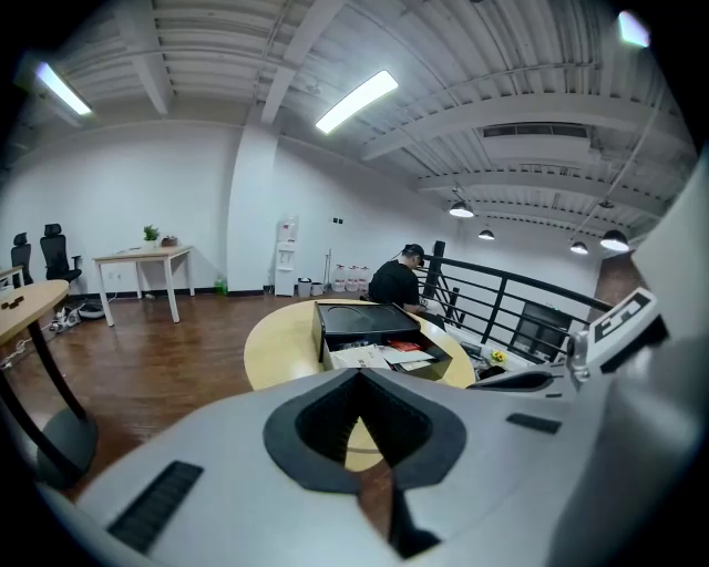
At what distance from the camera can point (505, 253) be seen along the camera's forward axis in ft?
13.608

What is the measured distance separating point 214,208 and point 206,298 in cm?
127.7

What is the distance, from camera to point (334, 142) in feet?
7.844

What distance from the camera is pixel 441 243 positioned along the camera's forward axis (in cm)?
287.6

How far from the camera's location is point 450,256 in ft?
18.275

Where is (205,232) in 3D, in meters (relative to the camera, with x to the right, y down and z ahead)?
(-2.159, -0.763, 1.834)

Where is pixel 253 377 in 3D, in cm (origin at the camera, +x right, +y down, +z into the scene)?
(-18.8, 16.5, 25.1)

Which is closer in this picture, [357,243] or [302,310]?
[302,310]

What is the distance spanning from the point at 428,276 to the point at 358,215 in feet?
5.837

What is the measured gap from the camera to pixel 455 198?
4.220 metres

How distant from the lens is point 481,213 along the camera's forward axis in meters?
4.115

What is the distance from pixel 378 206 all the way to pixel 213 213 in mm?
2972

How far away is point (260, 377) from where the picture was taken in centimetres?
25.6

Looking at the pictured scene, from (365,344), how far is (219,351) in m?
1.466

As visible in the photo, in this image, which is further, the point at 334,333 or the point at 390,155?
the point at 390,155

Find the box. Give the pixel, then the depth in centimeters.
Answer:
[366, 319], 39.3 centimeters

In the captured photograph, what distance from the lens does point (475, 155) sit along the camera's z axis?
211.9 cm

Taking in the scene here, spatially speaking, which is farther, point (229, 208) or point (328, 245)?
point (328, 245)
